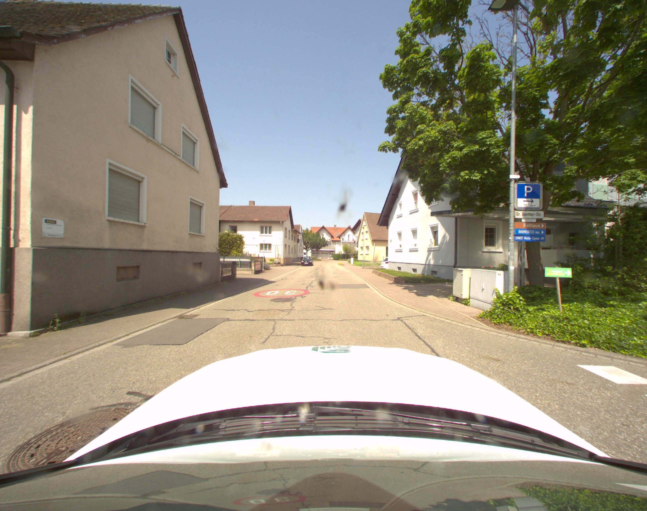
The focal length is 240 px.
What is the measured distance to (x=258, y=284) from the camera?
13.6 meters

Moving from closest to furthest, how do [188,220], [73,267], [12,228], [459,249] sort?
[12,228] → [73,267] → [188,220] → [459,249]

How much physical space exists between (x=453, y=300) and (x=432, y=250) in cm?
758

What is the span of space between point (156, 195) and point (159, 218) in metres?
0.77

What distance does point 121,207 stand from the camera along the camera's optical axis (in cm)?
679

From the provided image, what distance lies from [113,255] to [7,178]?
2294 millimetres

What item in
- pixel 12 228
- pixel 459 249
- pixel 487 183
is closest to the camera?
pixel 12 228

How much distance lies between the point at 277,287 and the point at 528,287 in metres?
10.1

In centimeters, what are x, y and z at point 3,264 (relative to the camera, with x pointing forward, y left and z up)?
(460, 617, -20)

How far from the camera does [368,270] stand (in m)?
23.9

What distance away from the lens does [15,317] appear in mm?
4543

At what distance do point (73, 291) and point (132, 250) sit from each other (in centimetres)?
191

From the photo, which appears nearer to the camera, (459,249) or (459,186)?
(459,186)

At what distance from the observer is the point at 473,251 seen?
42.7 feet

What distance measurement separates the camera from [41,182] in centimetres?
475

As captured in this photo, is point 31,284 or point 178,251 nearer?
point 31,284

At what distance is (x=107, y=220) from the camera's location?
6.17 metres

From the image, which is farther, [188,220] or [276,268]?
[276,268]

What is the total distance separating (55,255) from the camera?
16.1 ft

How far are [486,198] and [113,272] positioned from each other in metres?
11.2

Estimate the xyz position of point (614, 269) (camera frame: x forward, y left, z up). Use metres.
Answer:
(7.58, -8.97, -0.48)

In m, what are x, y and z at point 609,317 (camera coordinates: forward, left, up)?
(5.04, -5.87, -1.30)

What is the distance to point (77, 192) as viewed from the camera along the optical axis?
543 centimetres
